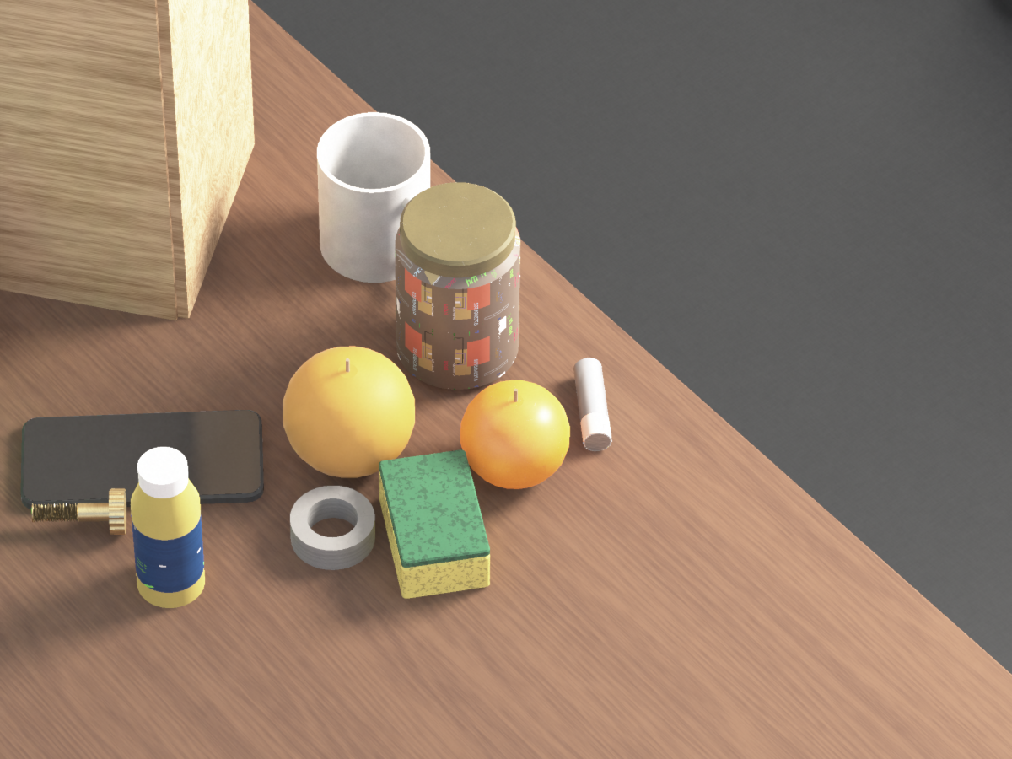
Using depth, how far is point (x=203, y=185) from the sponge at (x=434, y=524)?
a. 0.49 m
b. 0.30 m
b. 0.30 m
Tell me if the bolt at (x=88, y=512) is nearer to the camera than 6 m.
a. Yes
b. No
a. Yes
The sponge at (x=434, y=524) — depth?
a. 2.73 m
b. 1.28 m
a. 2.73 m
